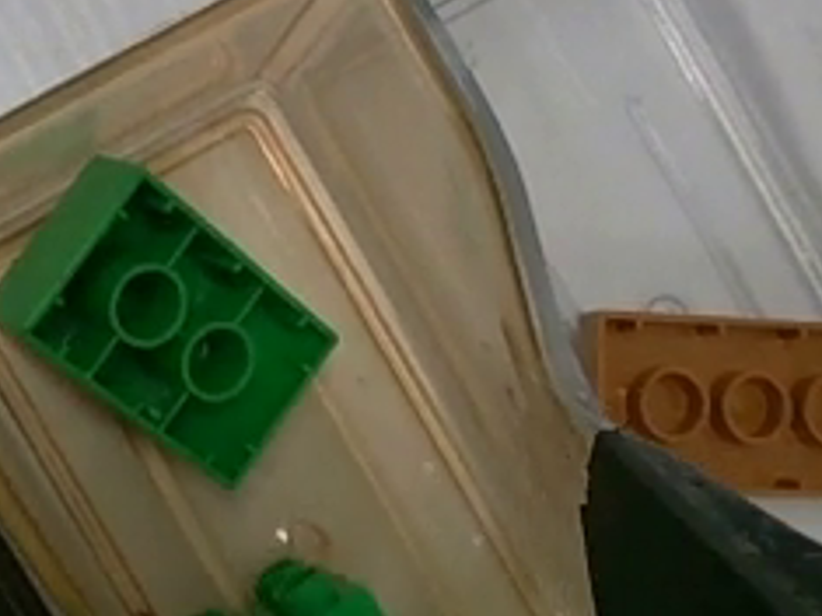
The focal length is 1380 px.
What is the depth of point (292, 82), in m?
0.245
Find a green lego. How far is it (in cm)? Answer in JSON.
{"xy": [127, 285], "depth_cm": 21.6}
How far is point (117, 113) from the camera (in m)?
0.200
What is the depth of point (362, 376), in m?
0.245
